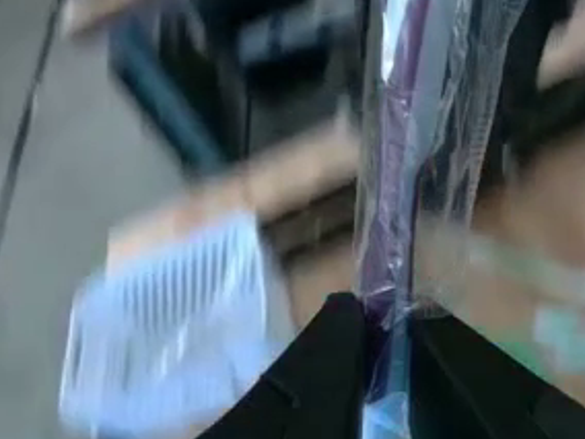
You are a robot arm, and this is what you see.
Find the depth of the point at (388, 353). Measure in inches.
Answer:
Approximately 3.9 inches.
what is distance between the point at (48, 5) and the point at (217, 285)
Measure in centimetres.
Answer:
Approximately 465.6 centimetres.
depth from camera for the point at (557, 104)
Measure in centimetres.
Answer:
Approximately 61.6 centimetres.
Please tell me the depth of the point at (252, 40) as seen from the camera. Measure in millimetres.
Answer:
Approximately 257 millimetres.
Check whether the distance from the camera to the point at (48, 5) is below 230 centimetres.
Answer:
No.
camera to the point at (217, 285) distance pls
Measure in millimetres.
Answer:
Approximately 626 millimetres.
